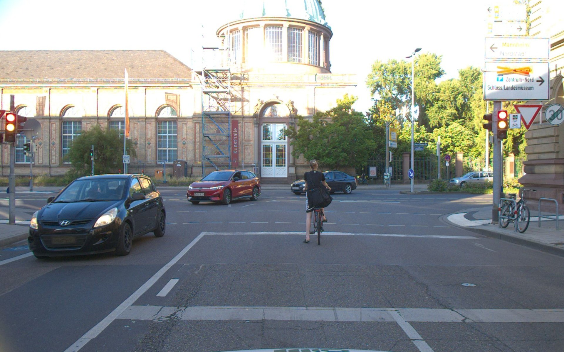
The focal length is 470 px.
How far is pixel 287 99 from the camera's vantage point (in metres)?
47.7

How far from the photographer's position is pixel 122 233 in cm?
872

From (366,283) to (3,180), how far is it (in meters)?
46.2

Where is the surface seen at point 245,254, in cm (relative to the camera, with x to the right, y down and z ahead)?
(-77, 145, 886)

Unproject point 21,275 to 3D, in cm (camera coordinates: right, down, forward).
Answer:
(-403, 148, 722)

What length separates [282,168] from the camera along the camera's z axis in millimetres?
48057

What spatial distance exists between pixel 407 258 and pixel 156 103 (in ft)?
143

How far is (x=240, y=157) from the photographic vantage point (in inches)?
1873

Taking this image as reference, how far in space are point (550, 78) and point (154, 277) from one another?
621 inches

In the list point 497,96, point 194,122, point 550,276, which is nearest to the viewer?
point 550,276

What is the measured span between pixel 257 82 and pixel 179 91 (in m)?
8.12

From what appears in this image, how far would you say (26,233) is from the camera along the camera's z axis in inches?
474

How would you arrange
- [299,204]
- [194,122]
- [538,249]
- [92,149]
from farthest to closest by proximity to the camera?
[194,122], [92,149], [299,204], [538,249]

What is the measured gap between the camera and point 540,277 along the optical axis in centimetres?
707

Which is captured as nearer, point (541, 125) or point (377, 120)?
point (541, 125)

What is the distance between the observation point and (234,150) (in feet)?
145

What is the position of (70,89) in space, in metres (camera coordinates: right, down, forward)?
(-22.21, -8.17, 48.62)

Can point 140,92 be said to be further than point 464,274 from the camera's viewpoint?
Yes

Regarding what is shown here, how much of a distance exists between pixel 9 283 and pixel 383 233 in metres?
8.32

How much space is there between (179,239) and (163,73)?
1678 inches

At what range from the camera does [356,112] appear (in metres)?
46.8

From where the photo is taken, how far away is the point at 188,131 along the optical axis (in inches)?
1903

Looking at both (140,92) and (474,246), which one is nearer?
(474,246)
